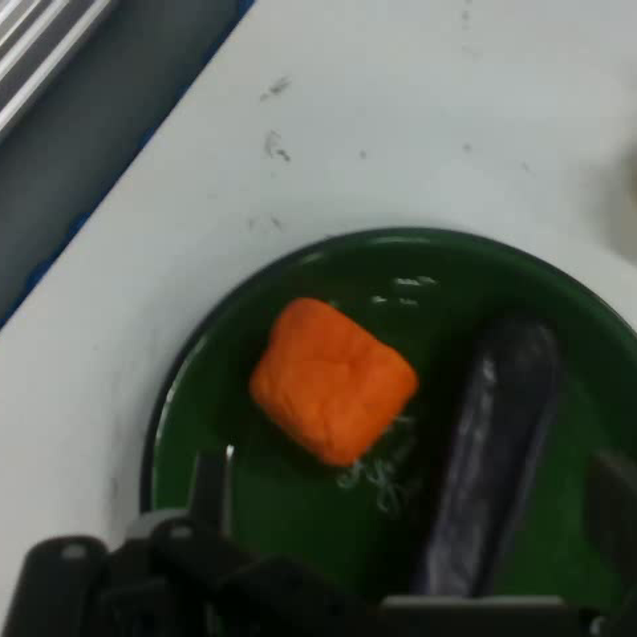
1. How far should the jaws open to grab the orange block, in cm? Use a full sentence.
For the orange block, the width is 5.8cm.
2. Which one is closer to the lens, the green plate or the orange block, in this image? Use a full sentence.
For the green plate versus the orange block, closer to the camera is the orange block.
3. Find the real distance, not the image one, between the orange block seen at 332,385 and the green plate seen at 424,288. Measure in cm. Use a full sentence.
The vector from the orange block seen at 332,385 to the green plate seen at 424,288 has a length of 8.2cm.
